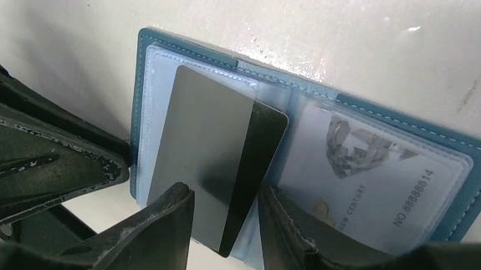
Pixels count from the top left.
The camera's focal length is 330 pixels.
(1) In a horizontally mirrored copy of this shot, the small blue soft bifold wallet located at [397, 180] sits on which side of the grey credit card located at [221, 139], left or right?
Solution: left
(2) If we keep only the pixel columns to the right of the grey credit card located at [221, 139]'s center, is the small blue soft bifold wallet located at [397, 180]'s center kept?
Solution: yes
